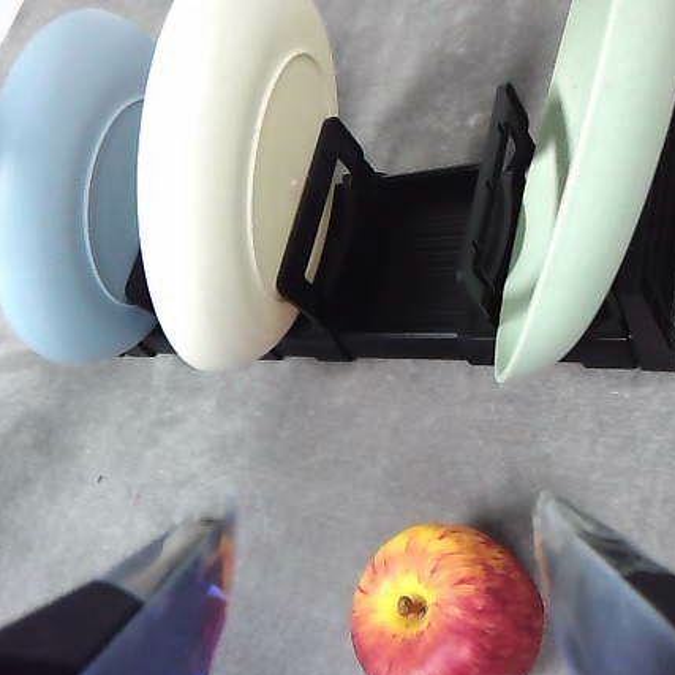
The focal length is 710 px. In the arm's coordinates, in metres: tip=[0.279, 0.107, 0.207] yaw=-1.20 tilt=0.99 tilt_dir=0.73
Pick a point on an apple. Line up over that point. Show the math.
Apple: at (449, 615)
Going straight down, the gripper lands at: (616, 662)
Gap right in the image: about -0.044 m
Gap up in the image: about 0.009 m
Image right, in the arm's axes = (cos(yaw), sin(yaw)) = (cos(-1.20), sin(-1.20)) = (0.362, -0.932)
Image up, in the arm's axes = (-sin(yaw), cos(yaw)) = (0.932, 0.362)
Move = gap right * image right + gap up * image up = -0.044 * (0.362, -0.932) + 0.009 * (0.932, 0.362) = (-0.008, 0.044) m
Target = tip + move = (0.279, 0.107) + (-0.008, 0.044) = (0.271, 0.151) m
Distance to move = sqrt((-0.008)^2 + 0.044^2) = 0.045 m
Already lined up (within 0.02 m)? 0.045 >= 0.02, so no
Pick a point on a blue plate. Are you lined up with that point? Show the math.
Blue plate: at (59, 228)
Going straight down, the gripper lands at: (616, 662)
Gap right in the image: about -0.209 m
Gap up in the image: about 0.192 m
Image right, in the arm's axes = (cos(yaw), sin(yaw)) = (cos(-1.20), sin(-1.20)) = (0.362, -0.932)
Image up, in the arm's axes = (-sin(yaw), cos(yaw)) = (0.932, 0.362)
Move = gap right * image right + gap up * image up = -0.209 * (0.362, -0.932) + 0.192 * (0.932, 0.362) = (0.103, 0.264) m
Target = tip + move = (0.279, 0.107) + (0.103, 0.264) = (0.382, 0.371) m
Distance to move = sqrt(0.103^2 + 0.264^2) = 0.283 m
Lined up (within 0.02 m)? 0.283 >= 0.02, so no
